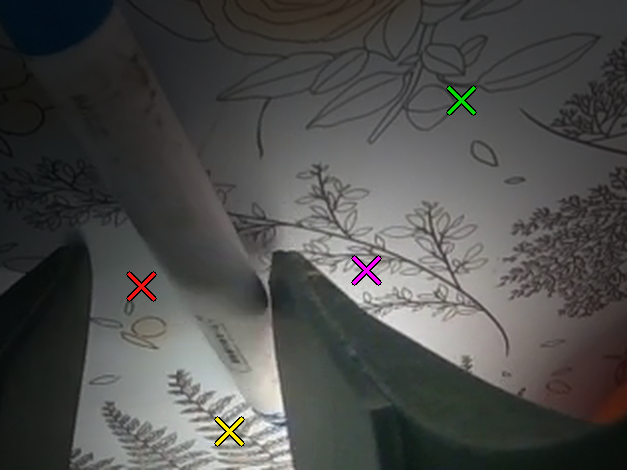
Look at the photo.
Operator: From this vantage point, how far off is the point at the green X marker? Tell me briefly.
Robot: Its depth is about 13.9 cm.
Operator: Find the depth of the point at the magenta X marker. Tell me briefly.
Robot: Close to 16.8 cm.
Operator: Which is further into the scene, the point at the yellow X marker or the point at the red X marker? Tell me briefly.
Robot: the point at the yellow X marker
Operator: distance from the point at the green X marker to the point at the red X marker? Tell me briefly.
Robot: 7.1 cm or so.
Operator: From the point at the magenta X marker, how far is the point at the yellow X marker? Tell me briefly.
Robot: roughly 6.5 cm
